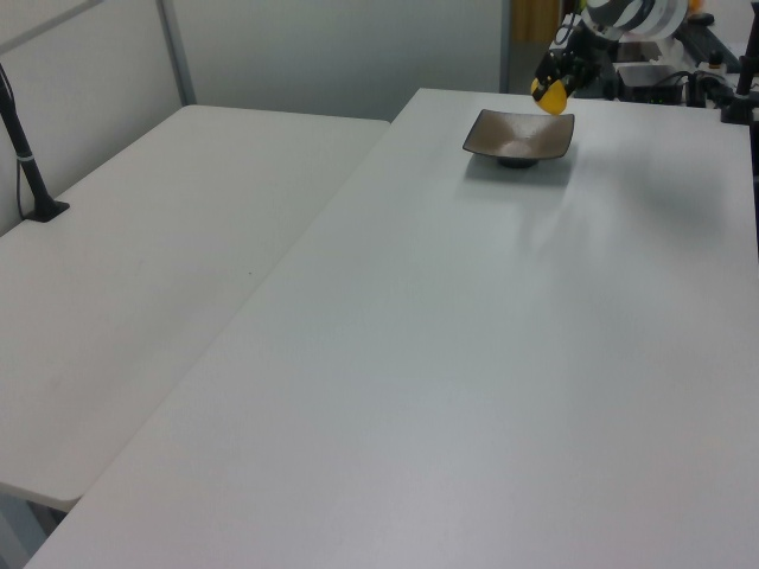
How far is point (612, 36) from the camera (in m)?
1.332
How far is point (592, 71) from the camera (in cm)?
145.4
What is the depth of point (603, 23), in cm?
120.7
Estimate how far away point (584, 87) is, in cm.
147.4
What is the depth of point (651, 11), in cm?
119.0
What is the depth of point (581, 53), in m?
1.370
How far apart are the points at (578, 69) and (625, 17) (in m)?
0.238
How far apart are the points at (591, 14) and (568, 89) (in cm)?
27.3
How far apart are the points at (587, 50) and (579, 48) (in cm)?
1.6
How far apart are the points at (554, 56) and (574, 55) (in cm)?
3.9
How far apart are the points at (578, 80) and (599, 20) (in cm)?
24.1
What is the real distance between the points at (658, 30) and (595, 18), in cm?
11.3
